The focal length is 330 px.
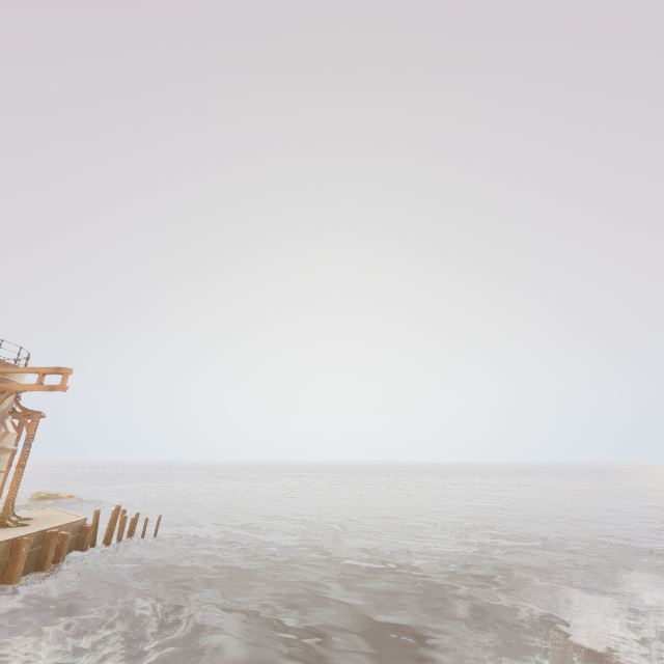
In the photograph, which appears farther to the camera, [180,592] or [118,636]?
[180,592]

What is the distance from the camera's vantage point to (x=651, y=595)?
546 inches

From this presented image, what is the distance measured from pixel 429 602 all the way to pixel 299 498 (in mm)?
38498

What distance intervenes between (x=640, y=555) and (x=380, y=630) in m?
19.1

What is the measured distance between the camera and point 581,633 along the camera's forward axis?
10.2m

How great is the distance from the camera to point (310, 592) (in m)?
14.0

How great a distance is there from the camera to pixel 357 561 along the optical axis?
18.3 m

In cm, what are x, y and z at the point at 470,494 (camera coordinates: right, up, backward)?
(2272, -2664, -5447)

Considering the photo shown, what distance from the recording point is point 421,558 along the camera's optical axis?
62.1 ft

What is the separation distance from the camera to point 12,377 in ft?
52.2

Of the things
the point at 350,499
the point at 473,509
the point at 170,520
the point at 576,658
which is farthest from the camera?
the point at 350,499

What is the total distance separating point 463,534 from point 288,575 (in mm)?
15264

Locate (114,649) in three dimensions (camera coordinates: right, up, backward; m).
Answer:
(-5.91, -8.65, -9.03)

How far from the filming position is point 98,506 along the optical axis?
36.5m

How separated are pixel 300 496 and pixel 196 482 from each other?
136ft

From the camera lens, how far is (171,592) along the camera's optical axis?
551 inches

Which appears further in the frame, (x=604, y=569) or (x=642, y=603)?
(x=604, y=569)

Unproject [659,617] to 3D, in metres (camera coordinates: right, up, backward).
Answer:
(11.70, -10.22, -11.87)

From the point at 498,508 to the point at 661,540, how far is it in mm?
16416

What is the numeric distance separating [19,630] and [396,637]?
486 inches

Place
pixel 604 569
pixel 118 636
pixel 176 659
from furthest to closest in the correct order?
pixel 604 569
pixel 118 636
pixel 176 659

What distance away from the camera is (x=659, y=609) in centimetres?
1252
